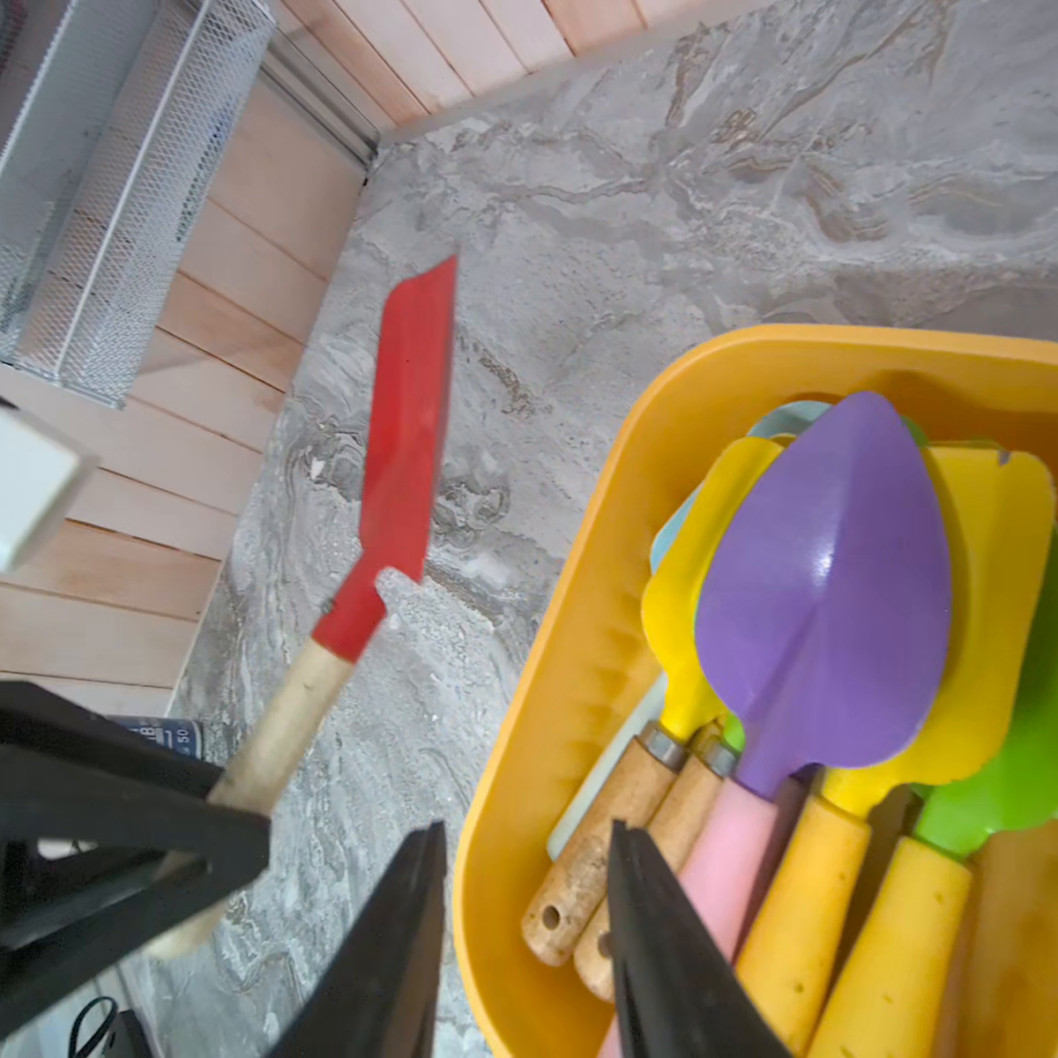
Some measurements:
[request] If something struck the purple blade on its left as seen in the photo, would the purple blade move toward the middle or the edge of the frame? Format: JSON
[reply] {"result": "the edge"}
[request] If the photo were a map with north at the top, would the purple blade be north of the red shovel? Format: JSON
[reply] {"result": "yes"}
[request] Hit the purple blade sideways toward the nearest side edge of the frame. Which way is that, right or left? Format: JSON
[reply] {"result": "right"}
